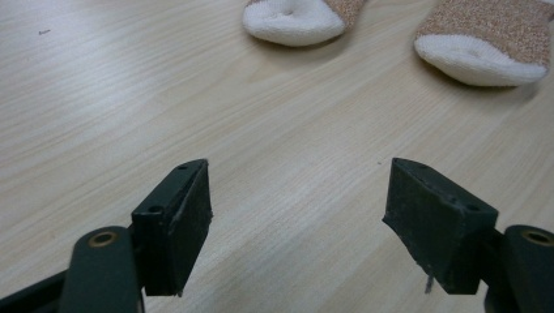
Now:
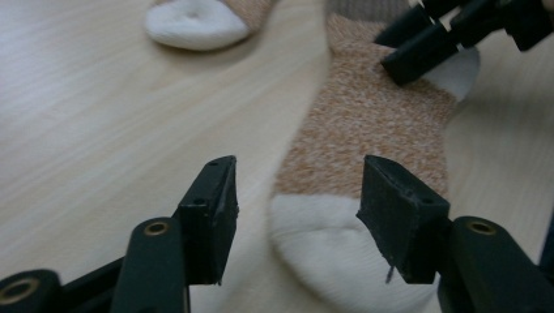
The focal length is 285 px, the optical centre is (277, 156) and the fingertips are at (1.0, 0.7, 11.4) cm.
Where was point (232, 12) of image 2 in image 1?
[331, 9]
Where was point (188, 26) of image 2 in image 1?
[288, 22]
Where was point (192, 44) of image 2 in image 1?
[290, 40]
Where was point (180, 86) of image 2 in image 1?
[276, 80]
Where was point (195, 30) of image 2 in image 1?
[296, 26]
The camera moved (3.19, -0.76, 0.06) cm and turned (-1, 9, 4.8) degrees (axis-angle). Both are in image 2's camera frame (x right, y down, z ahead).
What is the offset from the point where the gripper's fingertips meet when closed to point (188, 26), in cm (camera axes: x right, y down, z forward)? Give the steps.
Match in image 1: (288, 22)
Lens distortion: small
Without the rotation = (288, 22) rotated by (1, -9, -4.8) degrees = (231, 16)
Parallax in x = 231 − 188 = 43 px
Pixels from centre = 231 − 277 = -46 px
Depth = (focal length × move right − pixels from centre × move ahead) ÷ parallax = (285 × 3.19 − (-46) × 0.06) ÷ 43 = (909.15 − (-2.76)) ÷ 43 = 911.91 ÷ 43 = 21.2 cm
Right of the camera = (x − centre x) × depth ÷ focal length = (188 − 277) × 21.2 ÷ 285 = -6.6 cm
Down from the camera = (y − centre y) × depth ÷ focal length = (26 − 156) × 21.2 ÷ 285 = -9.7 cm
Offset = (right, down, depth) − fingertips = (-6.6, -9.7, 21.2) − (1.0, 0.7, 11.4) = (-7.6, -10.4, 9.8) cm
Between the fingers? no
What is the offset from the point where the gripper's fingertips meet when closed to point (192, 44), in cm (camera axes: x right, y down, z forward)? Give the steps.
Match in image 1: (290, 40)
Lens distortion: small
Without the rotation = (290, 40) rotated by (1, -9, -4.8) degrees = (235, 34)
Parallax in x = 235 − 192 = 43 px
Pixels from centre = 235 − 277 = -42 px
Depth = (focal length × move right − pixels from centre × move ahead) ÷ parallax = (285 × 3.19 − (-42) × 0.06) ÷ 43 = (909.15 − (-2.52)) ÷ 43 = 911.67 ÷ 43 = 21.2 cm
Right of the camera = (x − centre x) × depth ÷ focal length = (192 − 277) × 21.2 ÷ 285 = -6.3 cm
Down from the camera = (y − centre y) × depth ÷ focal length = (44 − 156) × 21.2 ÷ 285 = -8.3 cm
Offset = (right, down, depth) − fingertips = (-6.3, -8.3, 21.2) − (1.0, 0.7, 11.4) = (-7.3, -9.0, 9.8) cm
Between the fingers? no
